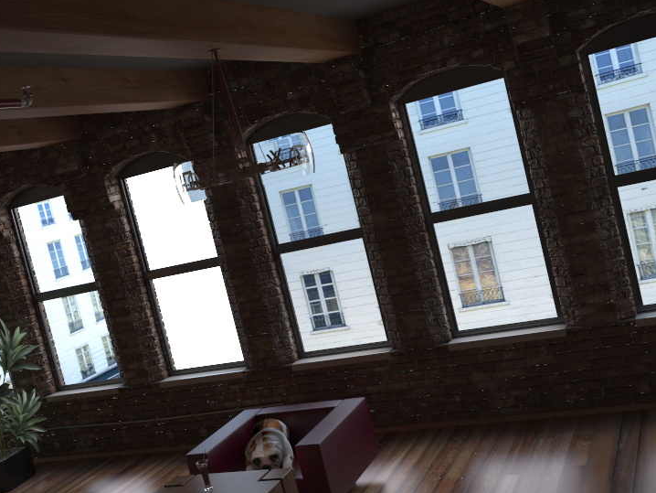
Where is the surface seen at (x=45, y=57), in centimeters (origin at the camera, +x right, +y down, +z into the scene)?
(-174, -116, 495)

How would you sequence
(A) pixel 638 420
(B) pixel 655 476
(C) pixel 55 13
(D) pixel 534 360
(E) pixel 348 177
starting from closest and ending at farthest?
(C) pixel 55 13
(B) pixel 655 476
(A) pixel 638 420
(D) pixel 534 360
(E) pixel 348 177

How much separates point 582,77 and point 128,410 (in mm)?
5286

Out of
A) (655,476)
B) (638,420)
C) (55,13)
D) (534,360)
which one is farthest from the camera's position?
(534,360)

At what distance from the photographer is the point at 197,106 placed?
22.6 ft

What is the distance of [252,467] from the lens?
565cm

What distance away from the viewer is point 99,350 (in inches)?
328

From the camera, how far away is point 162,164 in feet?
24.9

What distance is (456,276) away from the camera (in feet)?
21.9

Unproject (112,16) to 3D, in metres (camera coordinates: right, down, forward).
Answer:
(-0.97, -1.03, 3.61)

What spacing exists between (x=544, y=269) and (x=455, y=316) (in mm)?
845

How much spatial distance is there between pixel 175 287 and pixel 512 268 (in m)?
3.23

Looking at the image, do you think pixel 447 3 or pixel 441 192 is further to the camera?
pixel 441 192

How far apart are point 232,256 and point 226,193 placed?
3.04m

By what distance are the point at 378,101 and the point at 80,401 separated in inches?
174

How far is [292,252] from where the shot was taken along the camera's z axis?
7227 millimetres

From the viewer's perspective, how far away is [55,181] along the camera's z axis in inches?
310

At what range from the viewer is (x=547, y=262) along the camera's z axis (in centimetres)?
632

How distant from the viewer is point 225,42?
14.7 feet

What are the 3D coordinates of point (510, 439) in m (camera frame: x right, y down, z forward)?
(1.38, 1.45, 6.15)

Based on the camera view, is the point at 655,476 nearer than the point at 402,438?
Yes

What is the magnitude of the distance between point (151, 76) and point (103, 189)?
1.75m
